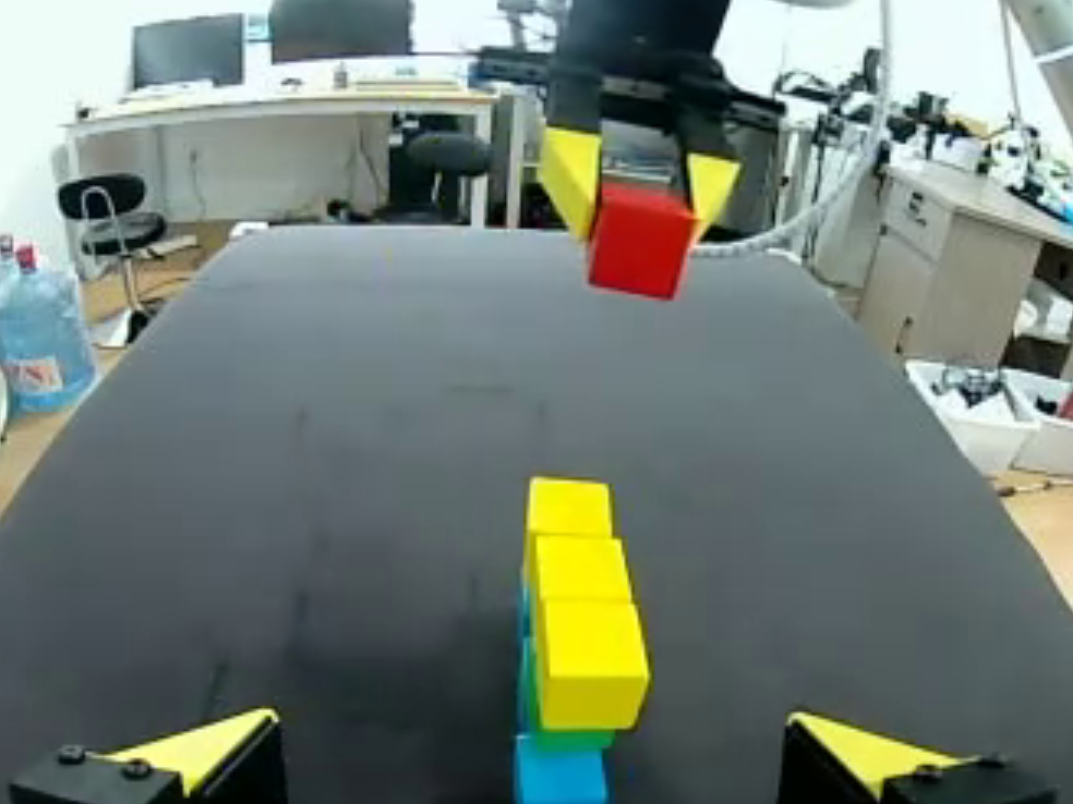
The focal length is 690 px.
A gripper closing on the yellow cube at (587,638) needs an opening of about 3 centimetres.
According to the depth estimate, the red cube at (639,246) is 21 centimetres from the camera.
